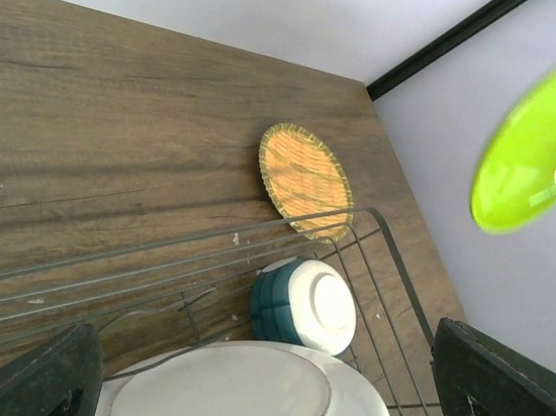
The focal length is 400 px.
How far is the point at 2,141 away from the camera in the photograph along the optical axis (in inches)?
12.20

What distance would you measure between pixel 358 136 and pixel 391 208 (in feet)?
0.482

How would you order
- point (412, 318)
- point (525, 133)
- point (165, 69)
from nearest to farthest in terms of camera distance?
point (525, 133)
point (165, 69)
point (412, 318)

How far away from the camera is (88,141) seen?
363mm

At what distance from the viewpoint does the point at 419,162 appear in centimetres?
85.9

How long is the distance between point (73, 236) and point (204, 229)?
13.3 cm

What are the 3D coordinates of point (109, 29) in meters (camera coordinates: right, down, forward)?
(-0.189, -0.201, 0.433)

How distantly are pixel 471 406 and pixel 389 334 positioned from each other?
52.4 cm

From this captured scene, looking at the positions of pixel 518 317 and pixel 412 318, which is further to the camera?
pixel 518 317

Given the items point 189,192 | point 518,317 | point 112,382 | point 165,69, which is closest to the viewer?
point 112,382

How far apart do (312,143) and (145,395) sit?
1.421 ft

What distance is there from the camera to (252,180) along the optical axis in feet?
1.636

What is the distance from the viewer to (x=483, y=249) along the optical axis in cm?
78.9

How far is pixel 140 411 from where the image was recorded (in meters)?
0.222

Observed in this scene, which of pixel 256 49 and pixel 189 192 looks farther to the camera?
pixel 256 49

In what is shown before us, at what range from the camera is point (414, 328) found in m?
0.624

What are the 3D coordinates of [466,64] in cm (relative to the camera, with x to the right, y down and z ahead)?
(37.1, -28.4, 78.2)

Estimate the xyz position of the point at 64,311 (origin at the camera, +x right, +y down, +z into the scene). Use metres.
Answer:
(-0.163, 0.079, 0.295)

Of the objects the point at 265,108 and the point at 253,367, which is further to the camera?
the point at 265,108

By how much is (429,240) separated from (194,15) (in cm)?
58.2

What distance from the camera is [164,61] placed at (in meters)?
0.473

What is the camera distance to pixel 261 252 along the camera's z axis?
1.511ft

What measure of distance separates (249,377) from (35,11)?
0.394 metres
